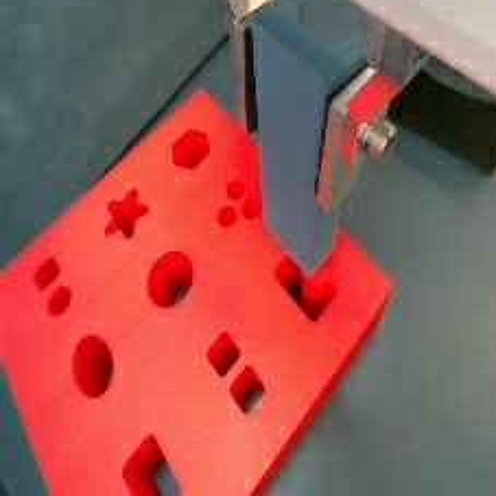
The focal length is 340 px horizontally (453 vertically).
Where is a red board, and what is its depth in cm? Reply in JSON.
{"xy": [160, 317], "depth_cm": 24.9}
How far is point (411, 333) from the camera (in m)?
0.278
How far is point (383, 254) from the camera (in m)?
0.307
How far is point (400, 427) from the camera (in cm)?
25.1
